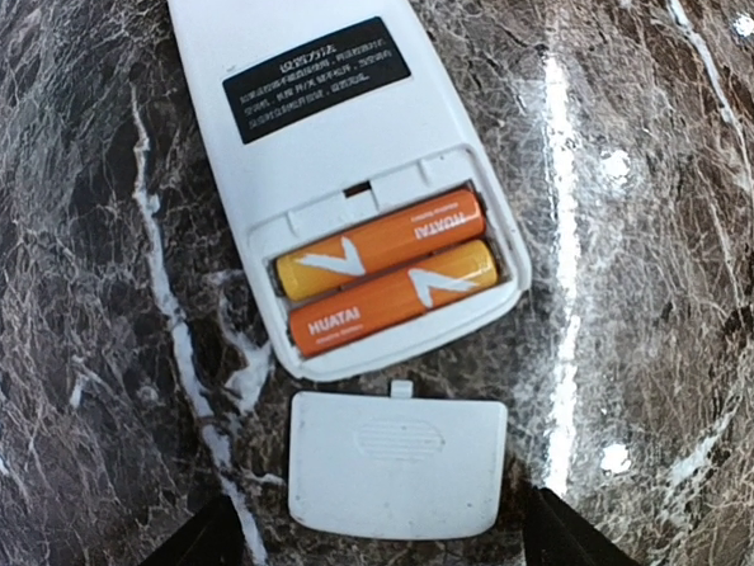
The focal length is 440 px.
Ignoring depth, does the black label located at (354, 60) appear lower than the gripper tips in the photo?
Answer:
No.
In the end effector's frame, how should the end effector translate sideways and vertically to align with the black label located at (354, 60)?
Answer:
Left: 0.007 meters, then up: 0.096 meters.
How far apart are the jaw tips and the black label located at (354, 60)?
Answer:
About 0.101 meters.
